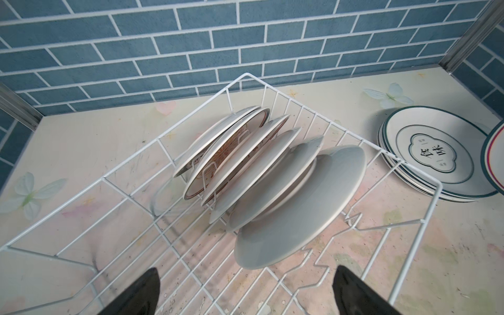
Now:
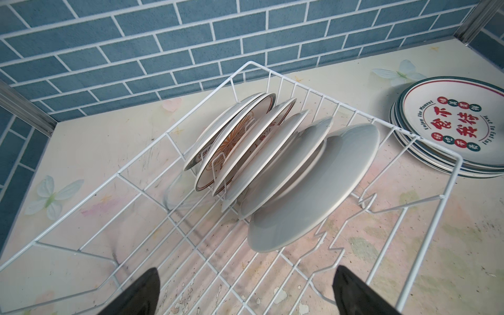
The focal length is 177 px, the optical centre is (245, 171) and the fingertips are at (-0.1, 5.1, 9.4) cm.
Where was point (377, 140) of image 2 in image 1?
[364, 161]
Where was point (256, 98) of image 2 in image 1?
[251, 111]
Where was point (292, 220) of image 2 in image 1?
[282, 235]
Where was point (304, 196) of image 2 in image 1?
[294, 212]
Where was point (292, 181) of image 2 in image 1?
[283, 196]
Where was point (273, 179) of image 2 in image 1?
[264, 193]
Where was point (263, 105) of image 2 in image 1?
[257, 118]
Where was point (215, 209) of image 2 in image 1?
[203, 218]
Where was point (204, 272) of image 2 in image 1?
[188, 283]
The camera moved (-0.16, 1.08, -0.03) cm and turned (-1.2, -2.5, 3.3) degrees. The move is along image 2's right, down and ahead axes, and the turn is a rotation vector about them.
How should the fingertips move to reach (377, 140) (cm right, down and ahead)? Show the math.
Match in image 1: (364, 161)
Lens distortion: small, but non-square pixels can throw off triangulation
Depth by eye ≈ 15.8 cm
Right of the camera = (x - centre x) * depth / focal length = (377 - 245) * 15.8 / 177 = 11.8 cm
Down from the camera = (y - centre y) * depth / focal length = (140 - 171) * 15.8 / 177 = -2.8 cm
From the fingertips = (right, down, depth) - fingertips = (11.8, -2.8, 15.8) - (-0.1, 5.1, 9.4) = (11.9, -7.9, 6.4) cm
Between the fingers? no
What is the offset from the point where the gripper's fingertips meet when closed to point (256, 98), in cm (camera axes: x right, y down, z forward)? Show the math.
Match in image 1: (251, 111)
Lens distortion: small
Without the rotation = (251, 111) rotated by (1.2, 2.5, -3.3) degrees = (255, 106)
Disparity in y = 106 - 98 = 8 px, too small to triangulate
Depth by eye ≈ 22.9 cm
Right of the camera ≈ 1.4 cm
Down from the camera ≈ -8.9 cm
From the fingertips = (right, down, depth) - fingertips = (1.4, -8.9, 22.9) - (-0.1, 5.1, 9.4) = (1.5, -14.0, 13.5) cm
Between the fingers? no
